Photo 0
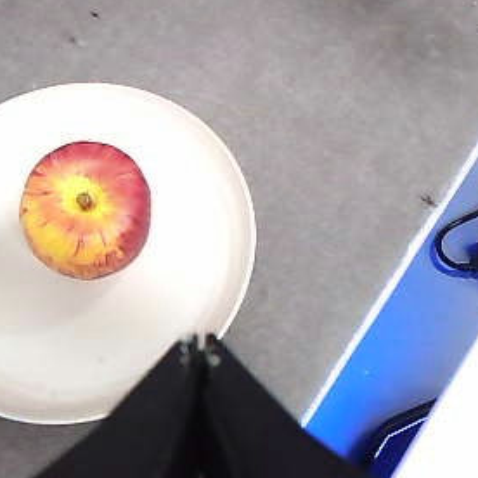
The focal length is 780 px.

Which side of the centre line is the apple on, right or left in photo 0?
left
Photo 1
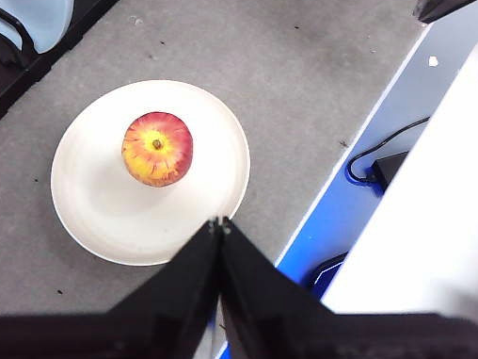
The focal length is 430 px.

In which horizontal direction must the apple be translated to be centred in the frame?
right
